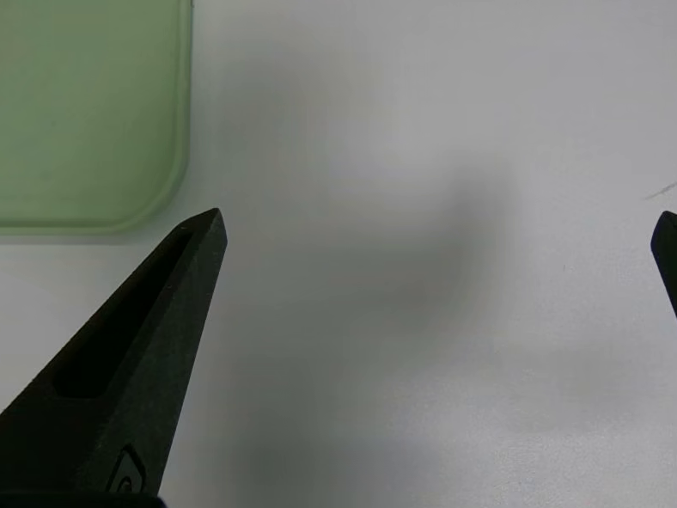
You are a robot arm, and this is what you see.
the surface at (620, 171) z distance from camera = 0.22m
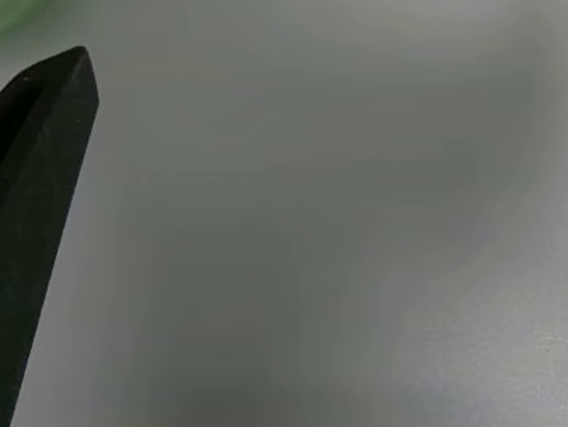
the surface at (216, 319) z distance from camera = 0.23m
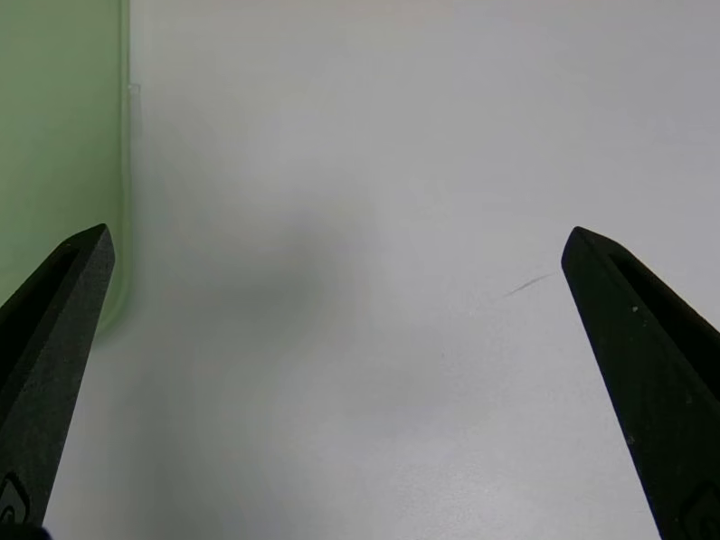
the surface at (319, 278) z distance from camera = 0.30m
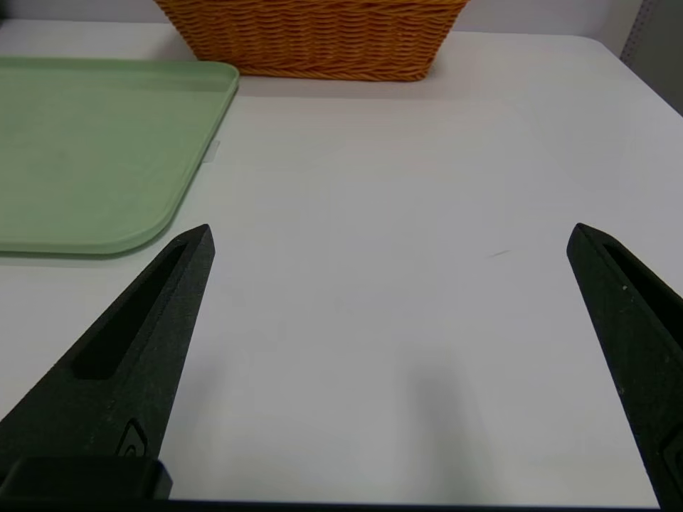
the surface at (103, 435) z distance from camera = 0.07m
